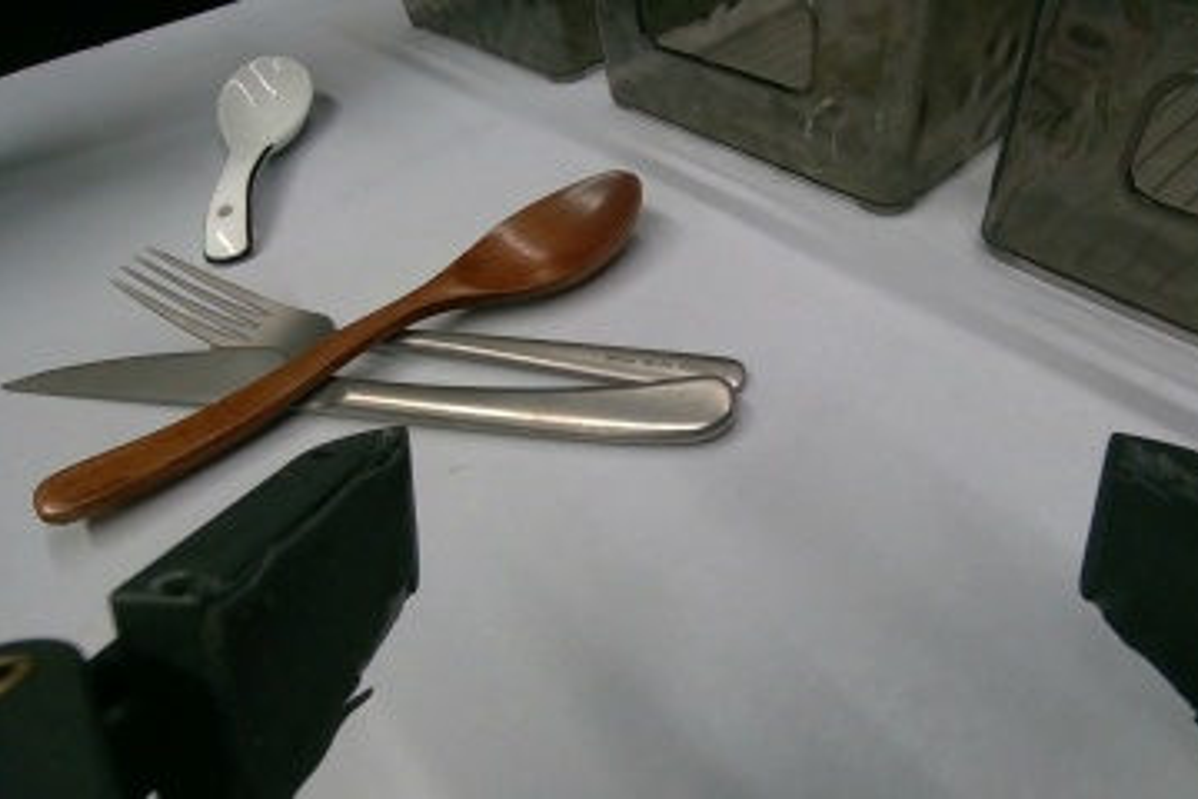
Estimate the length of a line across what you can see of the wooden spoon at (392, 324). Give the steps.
Real span ≈ 17.6 cm
Edges: (35, 504), (639, 201)
Span in the image = √((639 - 35)² + (504 - 201)²) = 676 px
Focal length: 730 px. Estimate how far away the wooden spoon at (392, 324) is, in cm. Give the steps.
Distance = focal length · real span / span in the image = 730 · 17.6 / 676 = 19.0 cm
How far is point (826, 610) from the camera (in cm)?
14.6
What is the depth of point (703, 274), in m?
0.224
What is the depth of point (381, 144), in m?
0.312
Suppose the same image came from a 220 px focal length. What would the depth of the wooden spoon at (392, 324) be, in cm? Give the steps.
Distance = focal length · real span / span in the image = 220 · 17.6 / 676 = 5.7 cm
